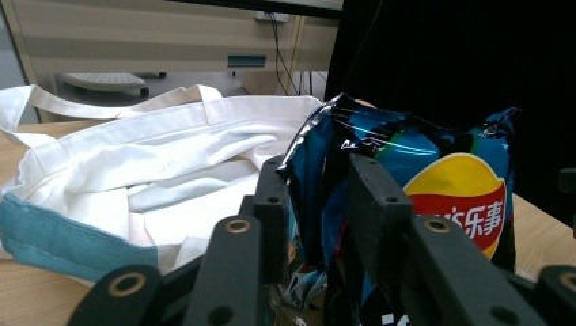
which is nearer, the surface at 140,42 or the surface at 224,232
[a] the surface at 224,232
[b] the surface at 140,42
a
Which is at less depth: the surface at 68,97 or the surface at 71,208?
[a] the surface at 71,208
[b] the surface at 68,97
a
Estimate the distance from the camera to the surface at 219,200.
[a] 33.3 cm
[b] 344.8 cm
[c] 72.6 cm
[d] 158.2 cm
a
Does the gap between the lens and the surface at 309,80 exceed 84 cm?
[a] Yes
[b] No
a
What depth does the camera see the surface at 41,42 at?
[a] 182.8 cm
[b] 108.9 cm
b
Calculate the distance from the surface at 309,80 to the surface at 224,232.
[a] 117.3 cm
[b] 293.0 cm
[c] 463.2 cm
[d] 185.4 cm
d
